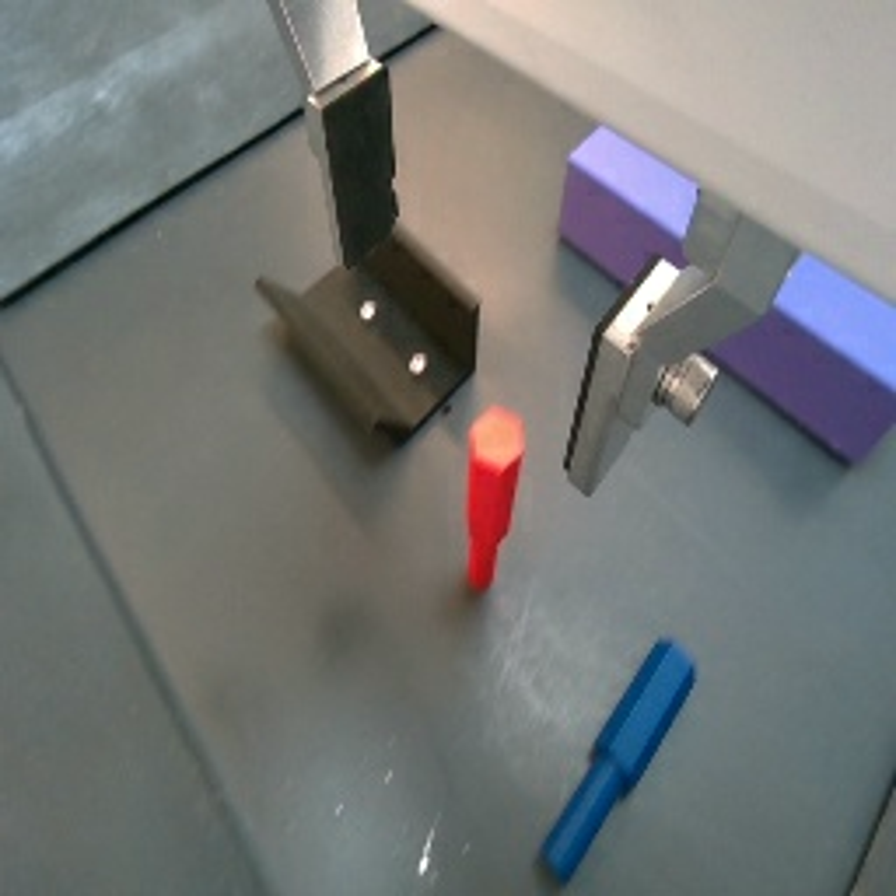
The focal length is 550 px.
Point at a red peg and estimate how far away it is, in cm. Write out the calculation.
Location: (498, 435)
Opposite edges: (471, 497), (513, 499)
Span in pixels = sqrt((513 - 471)**2 + (499 - 497)**2) = 42 px
Actual span ~ 1.8 cm
Distance = focal length * actual span / span in pixels = 550 * 1.8 / 42 = 23.6 cm
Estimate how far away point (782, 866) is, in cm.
24.6
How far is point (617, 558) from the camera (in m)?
0.310
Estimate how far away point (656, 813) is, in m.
0.255
